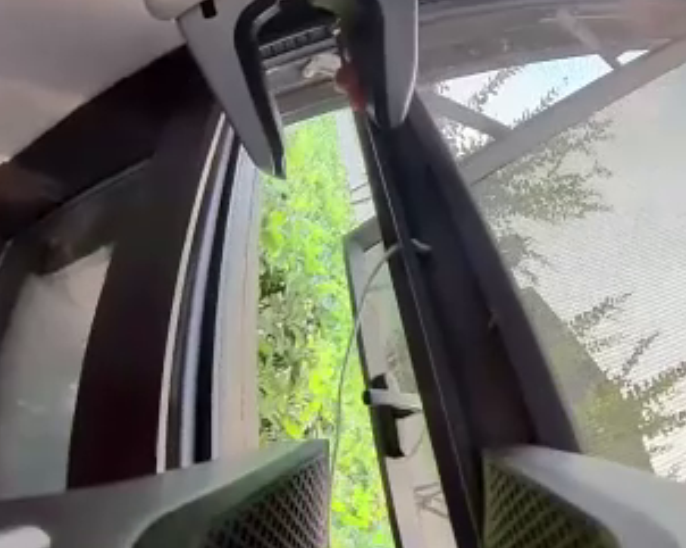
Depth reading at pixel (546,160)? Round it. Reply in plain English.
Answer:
Pixel (546,160) sits about 18 inches away.
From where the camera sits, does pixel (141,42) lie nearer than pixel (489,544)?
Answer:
no
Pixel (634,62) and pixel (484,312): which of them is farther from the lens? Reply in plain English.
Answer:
Pixel (634,62).
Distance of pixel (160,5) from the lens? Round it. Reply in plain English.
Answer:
Pixel (160,5) sits about 5 inches away.
